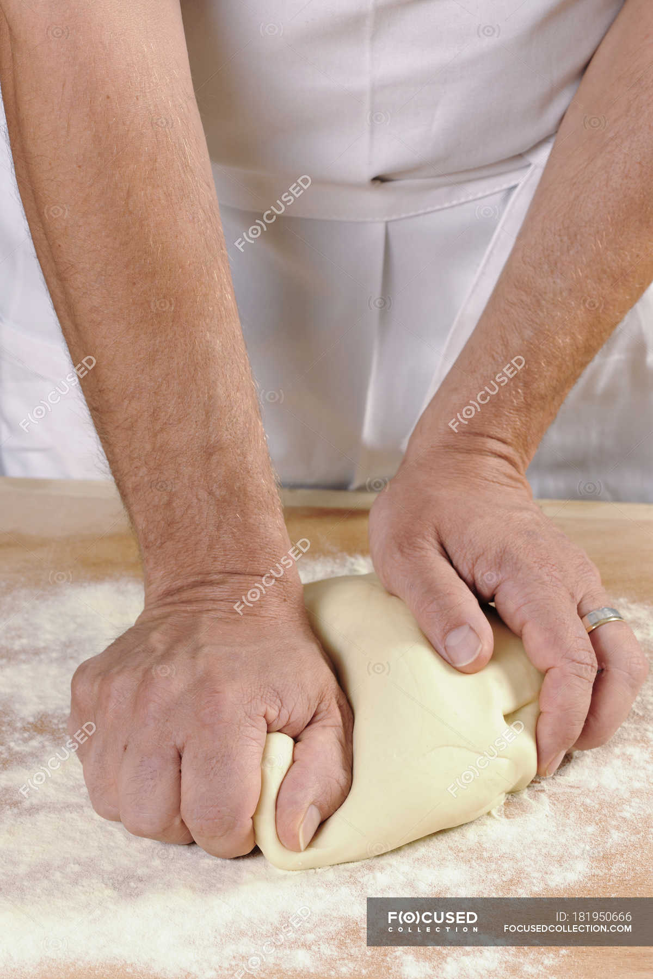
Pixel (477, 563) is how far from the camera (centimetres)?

~58.1 centimetres.

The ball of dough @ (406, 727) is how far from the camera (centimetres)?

~52.9 centimetres.

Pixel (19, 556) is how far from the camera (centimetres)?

~74.3 centimetres.

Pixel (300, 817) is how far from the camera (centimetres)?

~49.8 centimetres.

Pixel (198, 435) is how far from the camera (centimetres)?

~56.1 centimetres.

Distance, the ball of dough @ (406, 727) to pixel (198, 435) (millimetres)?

~158 millimetres.

